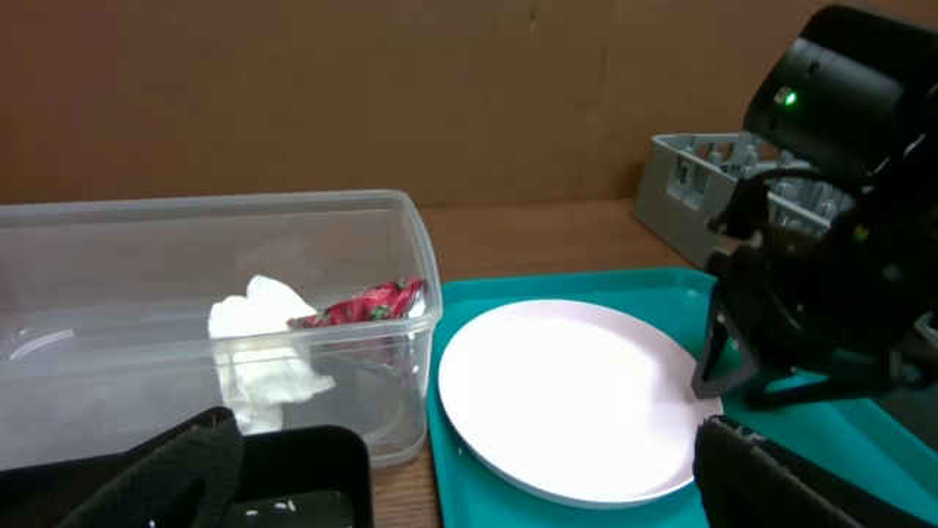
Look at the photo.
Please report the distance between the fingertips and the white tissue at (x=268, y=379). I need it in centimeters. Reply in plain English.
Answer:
About 17.6cm.
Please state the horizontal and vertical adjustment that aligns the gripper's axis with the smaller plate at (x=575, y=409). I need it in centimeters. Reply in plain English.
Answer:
It's 7.1cm to the right and 15.6cm down.
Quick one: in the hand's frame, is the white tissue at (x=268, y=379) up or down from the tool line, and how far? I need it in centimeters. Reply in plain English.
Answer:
The gripper should go 8.4cm down.
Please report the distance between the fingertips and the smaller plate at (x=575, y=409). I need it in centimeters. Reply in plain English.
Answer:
About 24.5cm.
